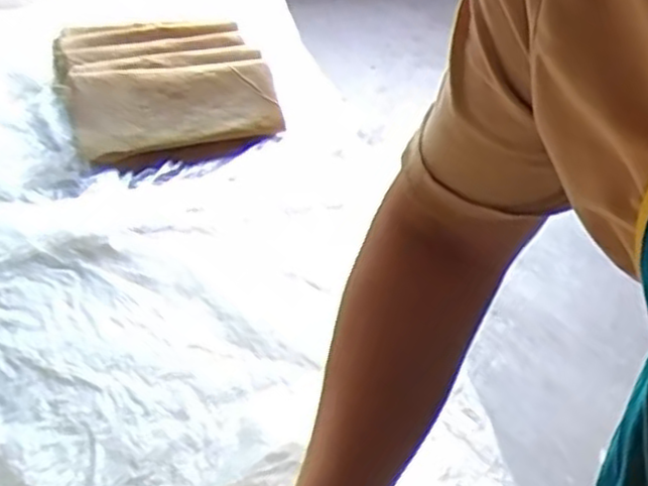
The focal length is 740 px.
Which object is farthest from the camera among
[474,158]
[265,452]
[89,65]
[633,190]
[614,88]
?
[89,65]

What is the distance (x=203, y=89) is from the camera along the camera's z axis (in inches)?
38.60

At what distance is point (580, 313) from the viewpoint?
5.777 ft

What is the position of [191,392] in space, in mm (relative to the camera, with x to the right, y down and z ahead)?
(-118, 134, 669)

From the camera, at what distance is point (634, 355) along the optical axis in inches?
65.51

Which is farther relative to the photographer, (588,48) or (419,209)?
(419,209)

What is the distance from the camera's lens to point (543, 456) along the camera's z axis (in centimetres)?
146.4

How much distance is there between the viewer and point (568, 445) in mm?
1482

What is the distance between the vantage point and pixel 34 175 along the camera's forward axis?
36.05 inches

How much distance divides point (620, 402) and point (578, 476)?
0.20m

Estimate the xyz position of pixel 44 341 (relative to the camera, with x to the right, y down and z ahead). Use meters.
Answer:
(-0.265, 0.093, 0.719)

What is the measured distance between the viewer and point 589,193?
301 millimetres

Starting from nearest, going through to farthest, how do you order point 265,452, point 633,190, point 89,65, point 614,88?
1. point 614,88
2. point 633,190
3. point 265,452
4. point 89,65

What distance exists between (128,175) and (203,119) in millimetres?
123

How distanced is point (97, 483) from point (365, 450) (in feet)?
0.97

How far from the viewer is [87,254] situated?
0.81 meters

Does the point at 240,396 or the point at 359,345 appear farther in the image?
the point at 240,396

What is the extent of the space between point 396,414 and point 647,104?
0.22 meters

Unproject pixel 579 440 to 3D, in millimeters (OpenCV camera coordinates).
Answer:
(521, 401, 1492)

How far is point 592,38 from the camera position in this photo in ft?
0.87

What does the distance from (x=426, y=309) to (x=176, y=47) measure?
30.90 inches

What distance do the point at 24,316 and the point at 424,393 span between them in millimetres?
475

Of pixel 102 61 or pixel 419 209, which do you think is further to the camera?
pixel 102 61
